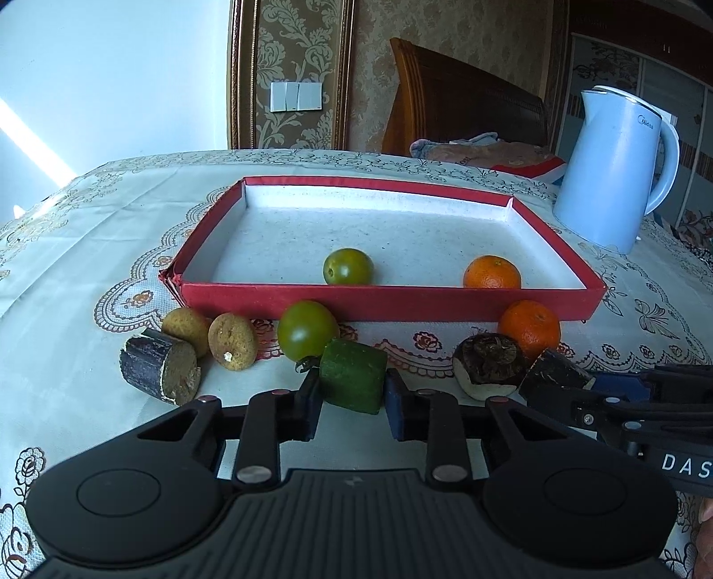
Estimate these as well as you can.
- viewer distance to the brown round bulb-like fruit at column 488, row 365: 6.4 in
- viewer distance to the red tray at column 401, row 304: 7.9 in
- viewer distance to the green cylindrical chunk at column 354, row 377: 5.5 in
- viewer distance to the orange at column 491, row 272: 8.5 in
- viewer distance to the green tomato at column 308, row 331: 6.7 in
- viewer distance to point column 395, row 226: 13.0 in
